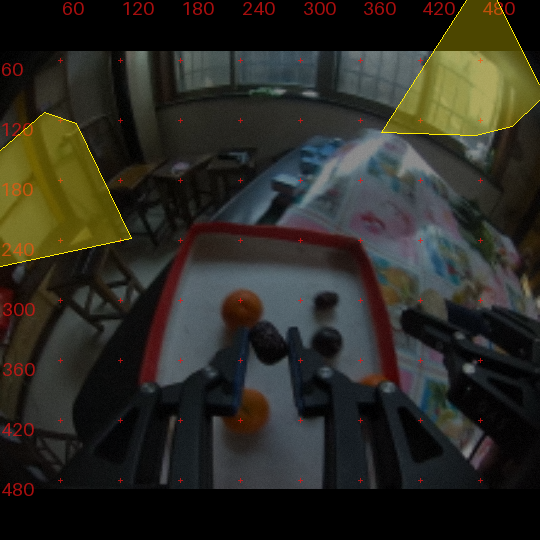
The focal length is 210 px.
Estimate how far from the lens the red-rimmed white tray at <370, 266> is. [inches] 8.3
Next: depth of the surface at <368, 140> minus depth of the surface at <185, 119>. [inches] -30.7
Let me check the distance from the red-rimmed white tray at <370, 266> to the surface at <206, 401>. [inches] 8.1
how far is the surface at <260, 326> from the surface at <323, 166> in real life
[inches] 12.8
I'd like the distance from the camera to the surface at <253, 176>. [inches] 40.3
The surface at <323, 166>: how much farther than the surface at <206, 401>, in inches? 10.2
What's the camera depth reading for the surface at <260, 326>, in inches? 4.7
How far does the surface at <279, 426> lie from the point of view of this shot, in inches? 5.3
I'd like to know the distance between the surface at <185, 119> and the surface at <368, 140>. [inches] 57.8
